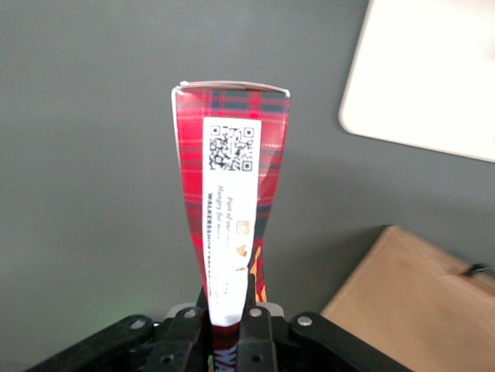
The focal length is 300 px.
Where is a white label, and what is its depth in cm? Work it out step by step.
Position in the image: (230, 139)
Edge pixels: (222, 326), (232, 119)
Size in pixels = sqrt((232 - 222)**2 + (326 - 119)**2) = 207 px
Real size ~ 7.7 cm
Depth = focal length * real size / size in pixels = 300 * 7.7 / 207 = 11.2 cm
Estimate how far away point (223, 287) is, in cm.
11.3
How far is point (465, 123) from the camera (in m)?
0.502
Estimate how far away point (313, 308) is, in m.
0.645
